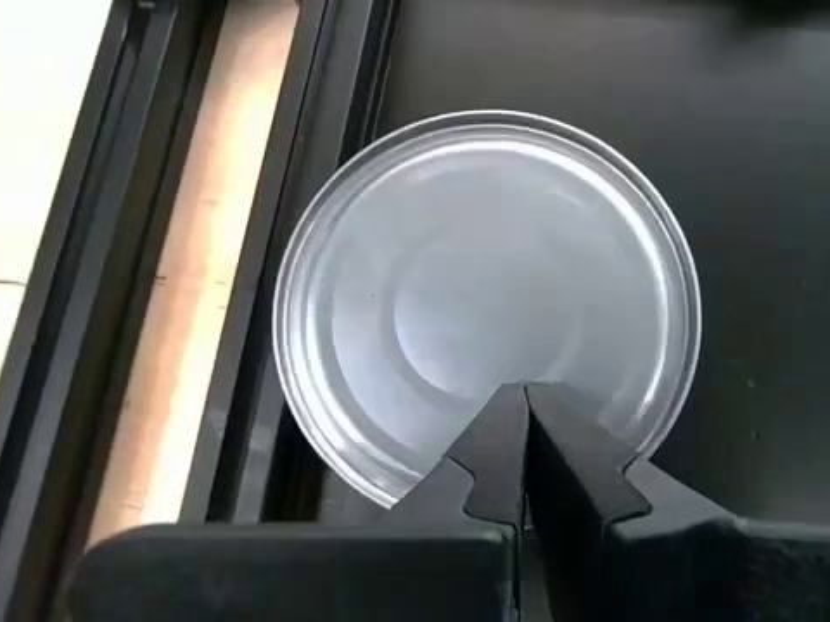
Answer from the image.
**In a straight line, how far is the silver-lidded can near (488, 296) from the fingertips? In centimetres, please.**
2.5 cm

